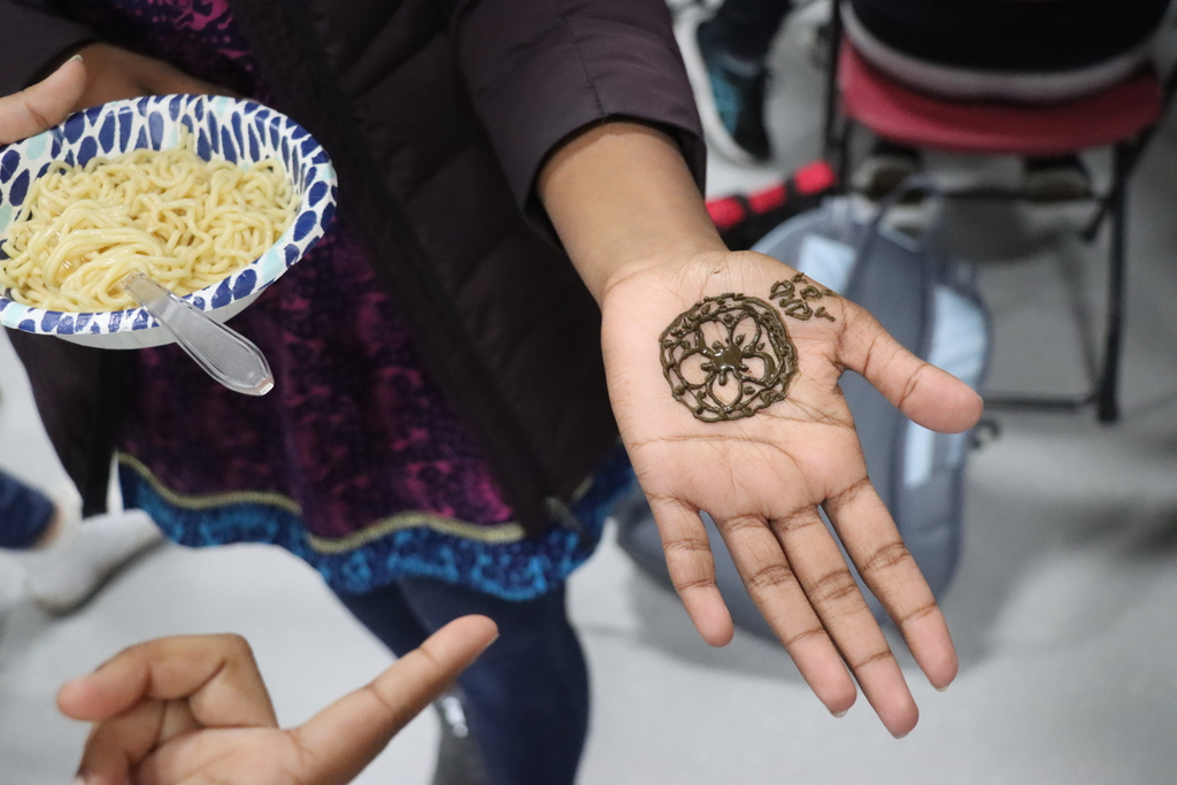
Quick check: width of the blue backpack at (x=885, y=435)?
Looks like 27 centimetres.

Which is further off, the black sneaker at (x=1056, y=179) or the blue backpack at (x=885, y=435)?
The black sneaker sits farther back.

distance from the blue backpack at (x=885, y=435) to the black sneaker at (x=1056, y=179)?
Around 58 centimetres.

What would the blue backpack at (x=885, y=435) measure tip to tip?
40 centimetres.

